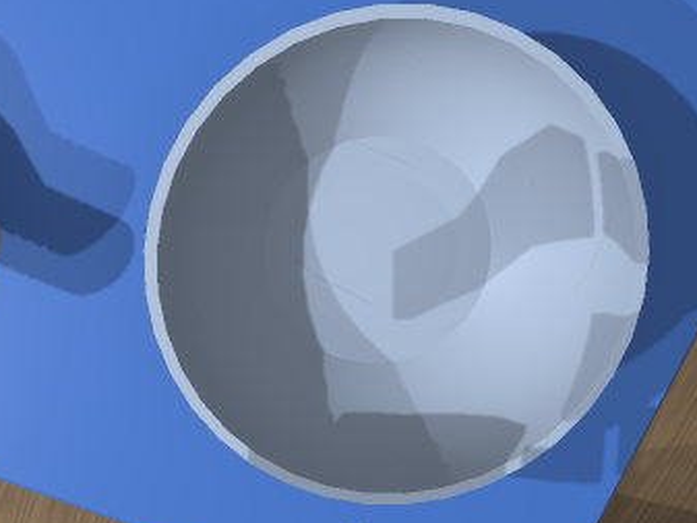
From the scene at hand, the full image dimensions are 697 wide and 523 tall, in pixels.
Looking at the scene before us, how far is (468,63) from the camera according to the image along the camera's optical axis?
20.4 cm

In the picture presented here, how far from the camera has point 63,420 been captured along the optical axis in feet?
0.769

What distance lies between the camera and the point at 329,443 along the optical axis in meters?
0.215

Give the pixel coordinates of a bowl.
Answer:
[396,253]

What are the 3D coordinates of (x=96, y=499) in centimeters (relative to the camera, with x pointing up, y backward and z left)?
(-7.5, -23.8, 8.0)

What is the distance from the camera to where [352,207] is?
228 mm

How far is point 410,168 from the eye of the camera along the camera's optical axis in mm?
228

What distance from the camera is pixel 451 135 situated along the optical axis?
22.3cm

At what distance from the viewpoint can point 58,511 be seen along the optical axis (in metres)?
0.877

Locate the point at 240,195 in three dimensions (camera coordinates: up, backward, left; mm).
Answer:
(18, -218, 30)

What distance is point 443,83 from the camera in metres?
0.212
